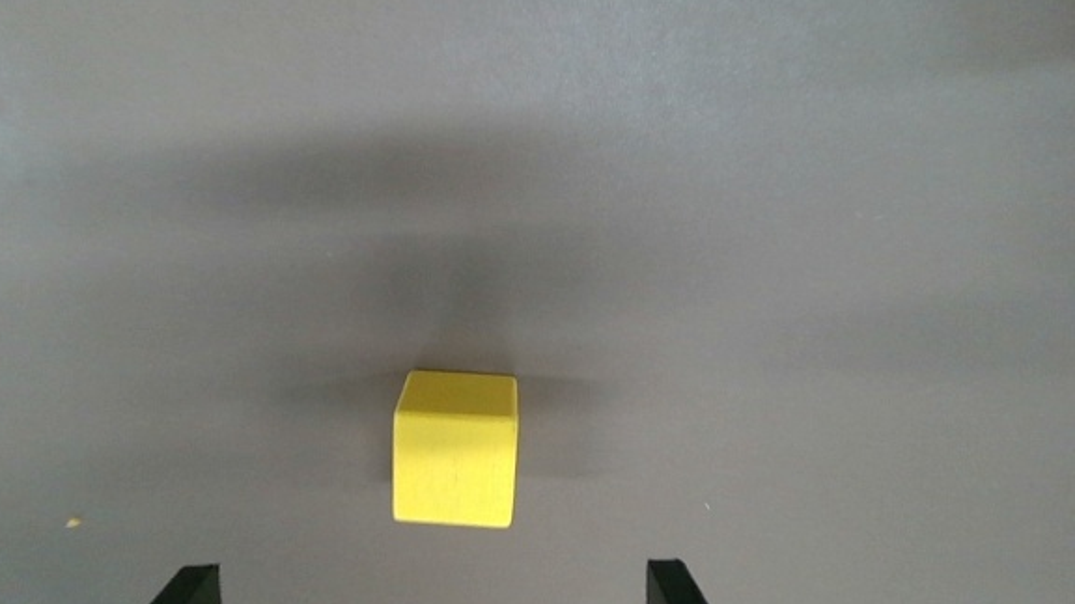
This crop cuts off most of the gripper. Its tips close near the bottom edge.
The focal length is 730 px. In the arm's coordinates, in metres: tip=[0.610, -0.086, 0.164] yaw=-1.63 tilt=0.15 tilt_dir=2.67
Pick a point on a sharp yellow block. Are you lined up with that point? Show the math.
Sharp yellow block: pixel (454, 416)
Where the gripper would land: (477, 349)
Gap right in the image ≈ -0.006 m
Gap up in the image ≈ -0.012 m
Image right, in the arm's axes = (cos(yaw), sin(yaw)) = (cos(-1.63), sin(-1.63)) = (-0.059, -0.998)
Image up, in the arm's axes = (-sin(yaw), cos(yaw)) = (0.998, -0.059)
Move = gap right × image right + gap up × image up = -0.006 × (-0.059, -0.998) + (-0.012) × (0.998, -0.059) = (-0.012, 0.007) m
New position = tip + move = (0.610, -0.086) + (-0.012, 0.007) = (0.598, -0.079) m
Length of the move = √((-0.012)² + 0.007²) = 0.014 m
Lined up (within 0.02 m)? 0.014 < 0.02, so yes
